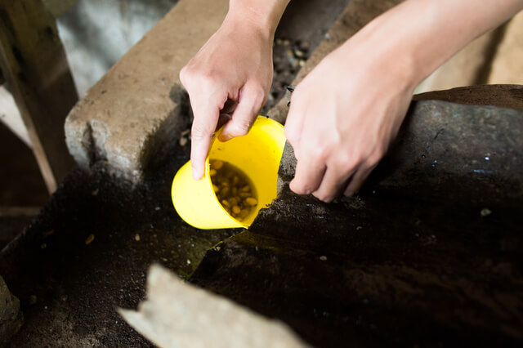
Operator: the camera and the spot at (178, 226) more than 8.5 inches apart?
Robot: Yes
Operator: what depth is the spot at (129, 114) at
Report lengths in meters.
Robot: 0.429 meters
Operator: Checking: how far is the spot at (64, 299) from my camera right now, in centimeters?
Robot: 37.2 centimeters
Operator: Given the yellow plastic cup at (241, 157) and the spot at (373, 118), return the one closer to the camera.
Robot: The spot at (373, 118)
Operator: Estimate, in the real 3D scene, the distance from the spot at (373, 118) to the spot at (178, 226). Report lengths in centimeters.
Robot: 21.4 centimeters
